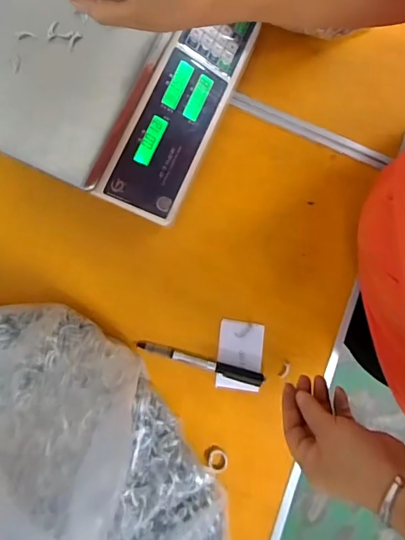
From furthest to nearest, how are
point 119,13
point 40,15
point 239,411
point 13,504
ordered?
point 239,411, point 13,504, point 40,15, point 119,13

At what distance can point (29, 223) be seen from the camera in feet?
1.782

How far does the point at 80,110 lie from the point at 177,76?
118 millimetres

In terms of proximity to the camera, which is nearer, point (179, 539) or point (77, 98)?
point (77, 98)

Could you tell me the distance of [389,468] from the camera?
39.3cm

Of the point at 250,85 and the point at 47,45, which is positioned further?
the point at 250,85

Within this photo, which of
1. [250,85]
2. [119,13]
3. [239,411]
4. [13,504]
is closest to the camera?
[119,13]

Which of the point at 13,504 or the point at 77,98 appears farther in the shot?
the point at 13,504

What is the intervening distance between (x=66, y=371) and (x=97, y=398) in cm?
4.2

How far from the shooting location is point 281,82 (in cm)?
50.9

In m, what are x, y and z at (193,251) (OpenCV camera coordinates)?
(-0.013, -0.033, 0.546)

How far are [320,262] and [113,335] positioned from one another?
267 millimetres

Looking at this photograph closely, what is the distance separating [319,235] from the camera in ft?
1.778

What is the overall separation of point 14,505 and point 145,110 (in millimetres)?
381

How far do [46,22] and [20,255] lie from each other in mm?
286

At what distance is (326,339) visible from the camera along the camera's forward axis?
552 mm

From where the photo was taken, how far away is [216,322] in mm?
554

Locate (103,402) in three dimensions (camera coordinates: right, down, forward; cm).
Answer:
(-10.3, 12.1, 50.3)

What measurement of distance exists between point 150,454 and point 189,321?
13.3 cm

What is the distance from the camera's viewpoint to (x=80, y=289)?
0.546 m

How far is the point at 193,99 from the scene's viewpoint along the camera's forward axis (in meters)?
0.462

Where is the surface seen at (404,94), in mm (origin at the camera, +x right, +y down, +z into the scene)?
(273, -237, 514)

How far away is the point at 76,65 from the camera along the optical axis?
401mm
